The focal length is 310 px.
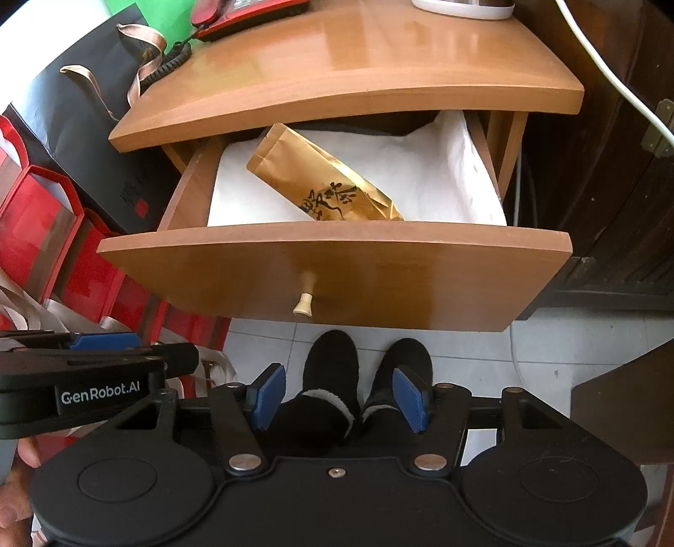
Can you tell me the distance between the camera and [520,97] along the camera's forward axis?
16.9cm

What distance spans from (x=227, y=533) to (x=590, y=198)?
0.34 metres

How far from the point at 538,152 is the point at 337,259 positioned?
0.920 feet

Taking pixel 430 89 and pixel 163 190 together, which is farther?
pixel 163 190

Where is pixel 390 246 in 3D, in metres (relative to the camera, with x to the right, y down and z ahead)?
(0.027, -0.030, 0.175)

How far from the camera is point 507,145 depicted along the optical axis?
25.7 centimetres

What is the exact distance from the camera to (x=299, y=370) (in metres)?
0.58

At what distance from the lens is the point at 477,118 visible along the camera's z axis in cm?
25.0

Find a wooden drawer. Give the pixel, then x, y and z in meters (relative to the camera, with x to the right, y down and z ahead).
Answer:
(337, 269), at (-0.004, -0.020, 0.208)

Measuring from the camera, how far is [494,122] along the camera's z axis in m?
0.25

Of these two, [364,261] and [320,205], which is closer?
[364,261]

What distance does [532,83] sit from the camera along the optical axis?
16.3 centimetres

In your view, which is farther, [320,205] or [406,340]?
[406,340]

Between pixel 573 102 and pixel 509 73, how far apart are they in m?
0.06

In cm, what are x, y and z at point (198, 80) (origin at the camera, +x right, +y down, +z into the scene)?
(-15.0, -22.8, 23.8)

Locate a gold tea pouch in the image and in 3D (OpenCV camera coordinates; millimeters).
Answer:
[324, 185], at (-16, -98, 255)

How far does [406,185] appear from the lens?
0.32 m

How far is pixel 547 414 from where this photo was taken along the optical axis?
68mm

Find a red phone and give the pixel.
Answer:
[249,13]

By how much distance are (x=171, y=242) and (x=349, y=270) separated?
0.428ft
